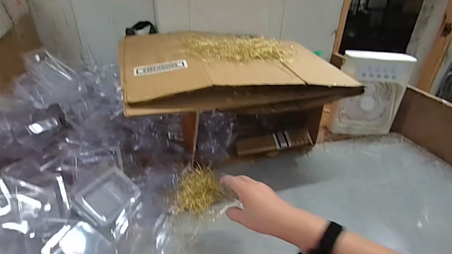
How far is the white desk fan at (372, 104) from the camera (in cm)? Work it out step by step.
Edges: (382, 51), (361, 135)
Actual span ≈ 27.5 cm
Apparent span = √((382 − 361)² + (135 − 51)²) = 87 px
Focal length ≈ 270 px
Distance = focal length × actual span / apparent span = 270 × 27.5 / 87 = 85.3 cm
